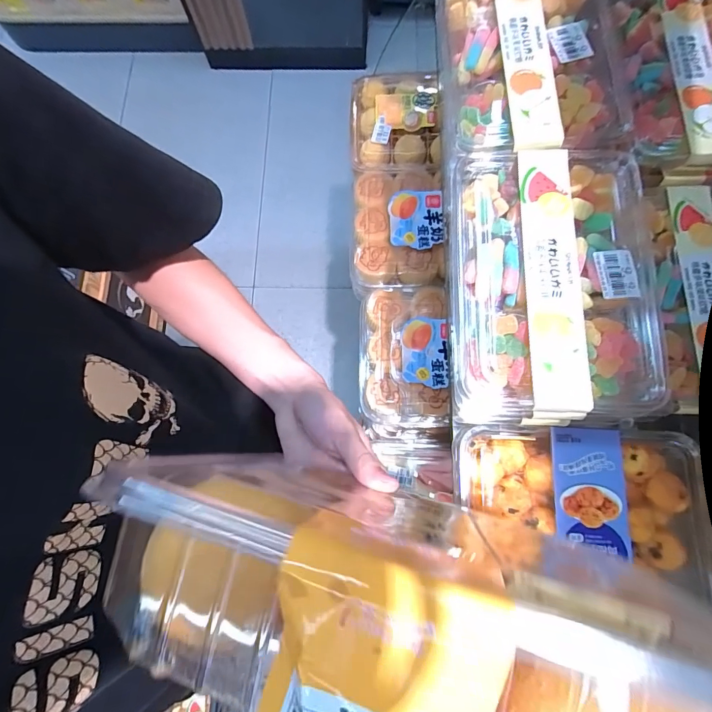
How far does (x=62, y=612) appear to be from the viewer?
0.19 meters

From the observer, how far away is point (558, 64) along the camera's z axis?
0.34 metres

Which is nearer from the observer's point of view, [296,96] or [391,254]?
[391,254]

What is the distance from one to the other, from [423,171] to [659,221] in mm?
382

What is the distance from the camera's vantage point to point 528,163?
0.32m

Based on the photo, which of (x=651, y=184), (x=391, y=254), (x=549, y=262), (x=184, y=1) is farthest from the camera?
(x=184, y=1)

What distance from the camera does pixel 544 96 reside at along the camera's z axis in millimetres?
333

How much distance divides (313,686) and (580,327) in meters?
0.28

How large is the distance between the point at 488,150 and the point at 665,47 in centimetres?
23.1

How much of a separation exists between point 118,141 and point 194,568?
0.759 ft

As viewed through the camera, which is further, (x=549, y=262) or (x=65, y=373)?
(x=549, y=262)

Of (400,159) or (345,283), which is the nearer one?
(400,159)

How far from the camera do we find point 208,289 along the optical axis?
1.094 feet

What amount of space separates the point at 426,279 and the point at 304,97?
4.393 feet

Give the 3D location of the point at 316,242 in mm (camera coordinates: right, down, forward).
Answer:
(-148, -431, 1463)

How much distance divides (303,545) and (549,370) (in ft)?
0.80

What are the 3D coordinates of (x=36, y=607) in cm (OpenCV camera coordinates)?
(-14.6, 11.4, 17.6)

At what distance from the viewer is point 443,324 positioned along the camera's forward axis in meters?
0.59

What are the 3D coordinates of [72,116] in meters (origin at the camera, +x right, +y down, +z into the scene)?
(-0.145, -0.123, 0.198)

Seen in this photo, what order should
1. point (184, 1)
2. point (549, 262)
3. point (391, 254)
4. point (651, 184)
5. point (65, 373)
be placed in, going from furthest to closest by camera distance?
point (184, 1)
point (391, 254)
point (651, 184)
point (549, 262)
point (65, 373)

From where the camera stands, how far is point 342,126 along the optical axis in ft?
4.86

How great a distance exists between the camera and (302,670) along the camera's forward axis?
3.92 inches

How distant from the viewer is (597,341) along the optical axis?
0.30 m
